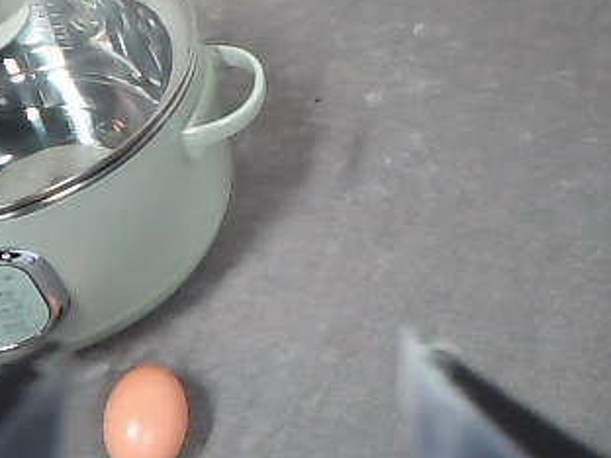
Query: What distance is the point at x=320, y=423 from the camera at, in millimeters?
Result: Close to 471 millimeters.
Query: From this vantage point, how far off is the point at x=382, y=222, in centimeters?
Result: Maybe 55.3 centimeters.
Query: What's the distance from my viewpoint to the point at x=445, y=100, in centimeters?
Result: That's 61.6 centimeters.
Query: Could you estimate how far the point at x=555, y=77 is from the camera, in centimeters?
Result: Its depth is about 62.2 centimeters.
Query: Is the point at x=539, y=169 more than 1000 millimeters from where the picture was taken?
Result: No
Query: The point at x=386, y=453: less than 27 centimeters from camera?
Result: No
